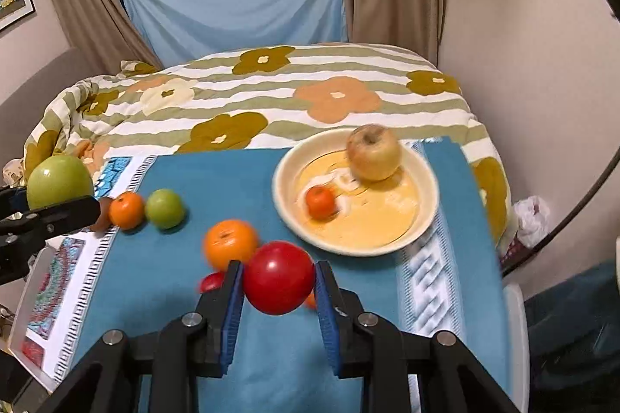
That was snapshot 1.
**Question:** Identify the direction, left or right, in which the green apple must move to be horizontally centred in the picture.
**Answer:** right

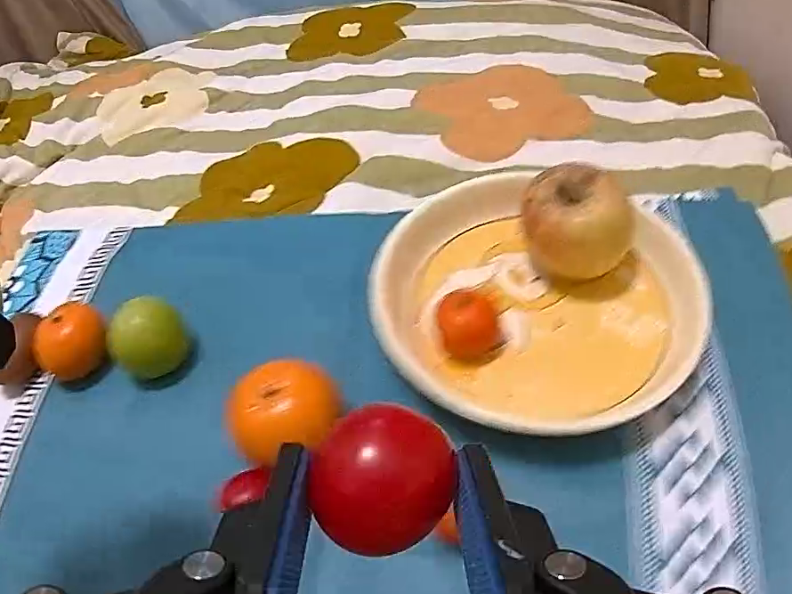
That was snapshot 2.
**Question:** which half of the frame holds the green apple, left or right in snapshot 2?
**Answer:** left

